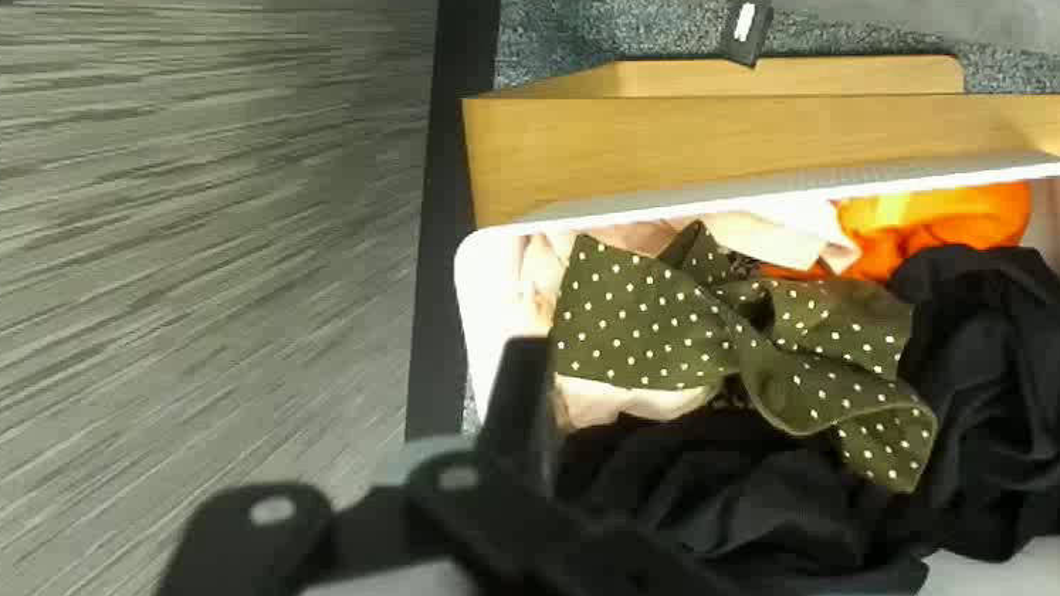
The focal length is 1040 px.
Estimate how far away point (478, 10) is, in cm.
137.9
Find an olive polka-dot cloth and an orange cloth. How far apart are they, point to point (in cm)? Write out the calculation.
Olive polka-dot cloth: pixel (671, 325), depth: about 60.8 cm
Orange cloth: pixel (904, 222), depth: about 66.5 cm
Difference across the image: about 16.2 cm
Depth difference = 66.5 - 60.8 = 5.7 cm
Distance = sqrt(difference across the image^2 + depth difference^2) = sqrt(16.2^2 + 5.7^2) = 17.2 cm
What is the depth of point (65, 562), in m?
0.657
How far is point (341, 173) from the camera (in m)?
1.002
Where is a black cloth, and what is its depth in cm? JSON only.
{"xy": [747, 495], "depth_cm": 62.5}
